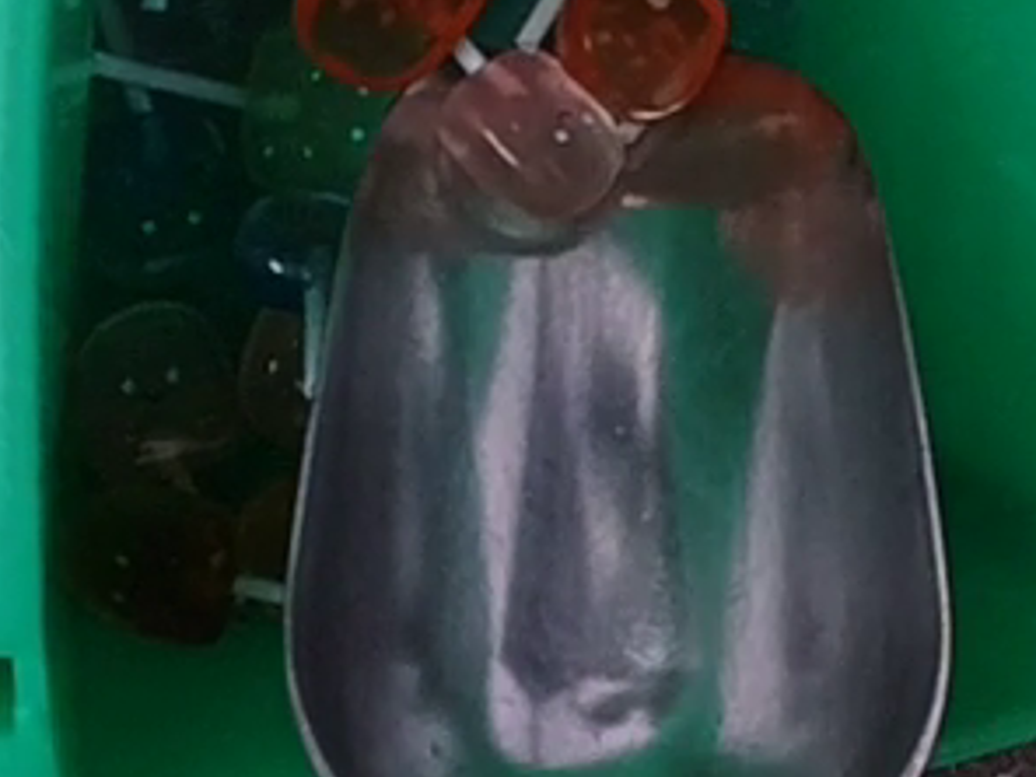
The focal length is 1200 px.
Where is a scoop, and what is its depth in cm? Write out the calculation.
Pixel: (614, 621)
Opposite edges: (287, 631), (945, 661)
Span in pixels = sqrt((945 - 287)^2 + (661 - 631)^2) = 659 px
Real span: about 5.7 cm
Distance = focal length * real span / span in pixels = 1200 * 5.7 / 659 = 10.4 cm
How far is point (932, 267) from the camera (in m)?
0.146
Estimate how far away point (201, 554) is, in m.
0.140
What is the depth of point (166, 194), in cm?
13.7
